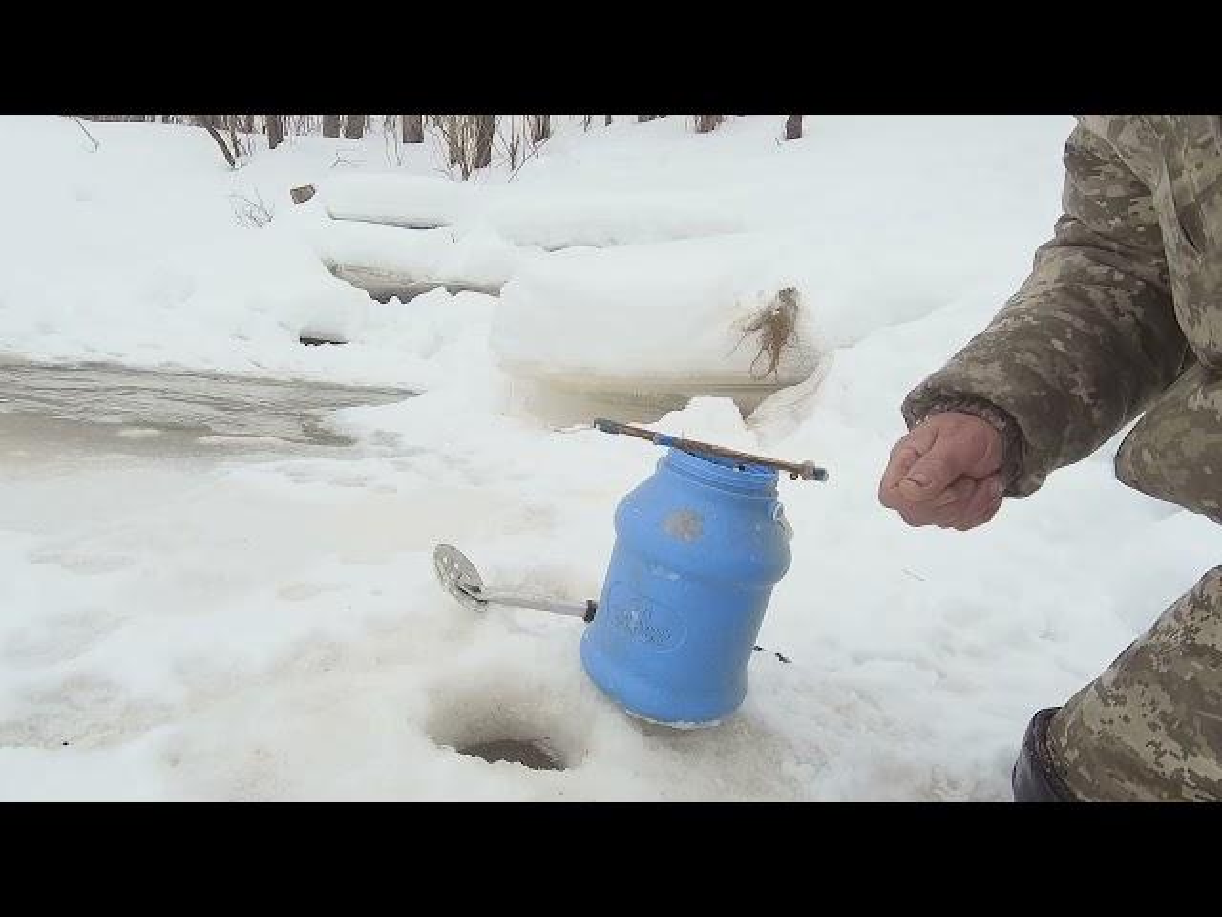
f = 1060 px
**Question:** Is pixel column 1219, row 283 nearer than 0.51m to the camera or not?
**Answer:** nope

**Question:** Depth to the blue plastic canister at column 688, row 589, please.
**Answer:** 1.39m

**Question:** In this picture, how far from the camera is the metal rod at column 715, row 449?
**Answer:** 1.37m

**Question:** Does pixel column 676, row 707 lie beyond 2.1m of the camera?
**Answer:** nope

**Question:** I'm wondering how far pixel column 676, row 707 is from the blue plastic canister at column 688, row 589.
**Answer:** 0.16m

